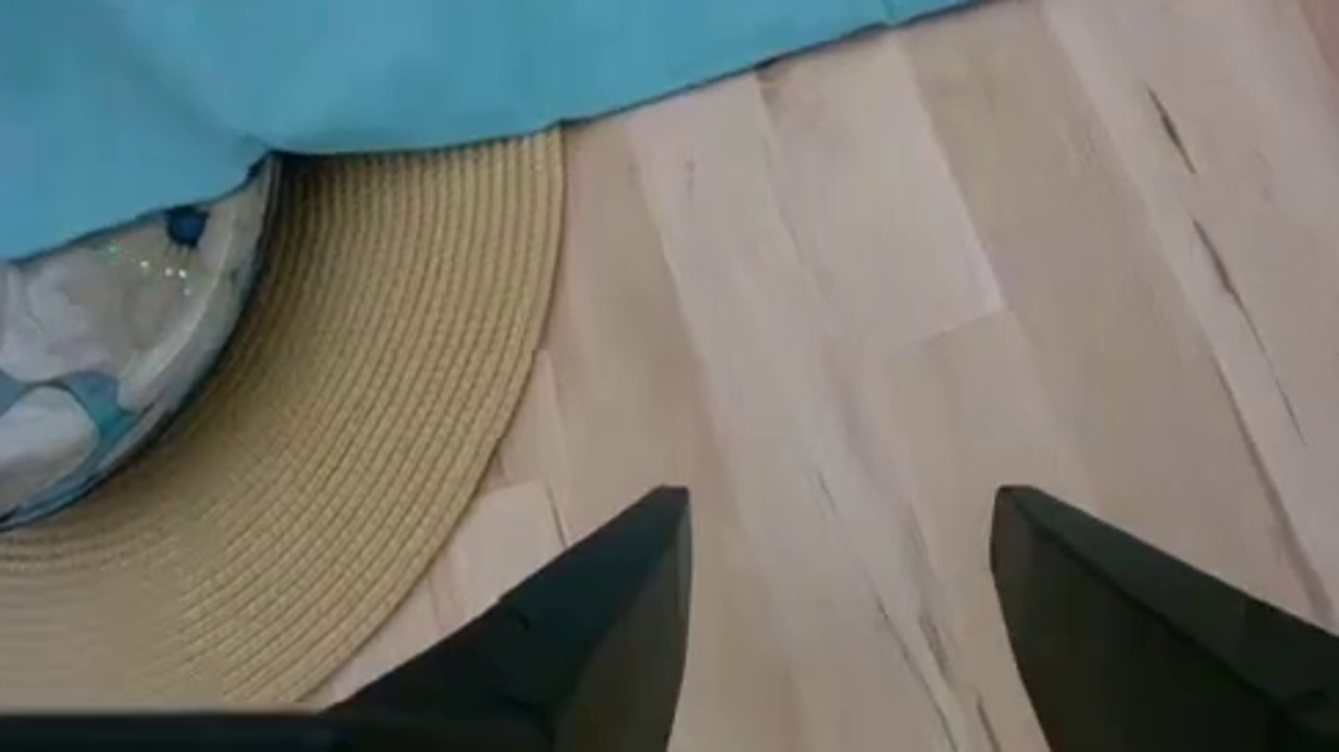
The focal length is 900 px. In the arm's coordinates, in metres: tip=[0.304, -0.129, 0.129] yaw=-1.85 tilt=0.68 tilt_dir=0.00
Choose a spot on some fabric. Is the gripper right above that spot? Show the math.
Fabric: at (210, 15)
Where the gripper would land: (910, 580)
Offset right in the image ≈ -0.218 m
Offset up in the image ≈ 0.182 m
Image right, in the arm's axes = (cos(yaw), sin(yaw)) = (cos(-1.85), sin(-1.85)) = (-0.276, -0.961)
Image up, in the arm's axes = (-sin(yaw), cos(yaw)) = (0.961, -0.276)
Move = offset right · image right + offset up · image up = -0.218 · (-0.276, -0.961) + 0.182 · (0.961, -0.276) = (0.235, 0.159) m
Target = tip + move = (0.304, -0.129) + (0.235, 0.159) = (0.539, 0.030) m
Length of the move = √(0.235² + 0.159²) = 0.284 m
Lined up (within 0.02 m)? 0.284 ≥ 0.02, so no
